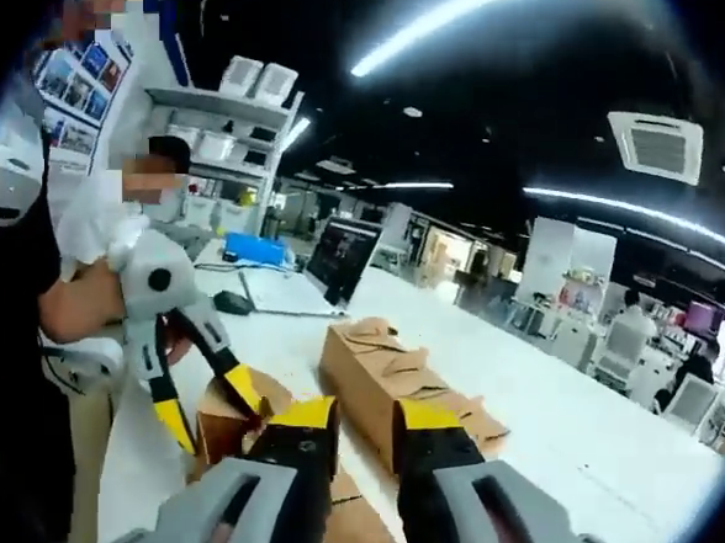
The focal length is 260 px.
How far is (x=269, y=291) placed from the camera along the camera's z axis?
688 mm

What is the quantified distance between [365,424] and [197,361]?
0.258 m

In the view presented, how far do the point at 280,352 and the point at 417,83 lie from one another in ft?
9.425

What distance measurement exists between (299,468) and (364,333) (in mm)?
333

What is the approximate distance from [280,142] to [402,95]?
5.475 feet

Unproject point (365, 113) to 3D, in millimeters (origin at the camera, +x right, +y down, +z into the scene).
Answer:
(37, -2283, 3261)

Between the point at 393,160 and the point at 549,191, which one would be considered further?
the point at 393,160

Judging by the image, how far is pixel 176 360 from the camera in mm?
215

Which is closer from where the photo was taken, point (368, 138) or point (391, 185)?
point (368, 138)

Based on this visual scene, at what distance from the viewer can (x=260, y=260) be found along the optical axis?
3.443 feet

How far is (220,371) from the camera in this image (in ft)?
0.616

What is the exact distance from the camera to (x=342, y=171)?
5309mm

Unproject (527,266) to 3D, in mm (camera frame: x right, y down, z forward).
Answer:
(3189, -117, 4325)

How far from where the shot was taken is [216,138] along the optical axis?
1755mm

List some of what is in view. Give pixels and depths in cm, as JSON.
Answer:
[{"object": "mouse", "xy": [231, 305], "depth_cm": 50.5}, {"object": "monitor", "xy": [343, 260], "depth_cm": 76.7}]

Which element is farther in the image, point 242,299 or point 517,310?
point 517,310

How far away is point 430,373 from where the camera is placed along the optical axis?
1.011 feet

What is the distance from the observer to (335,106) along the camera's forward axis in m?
3.236
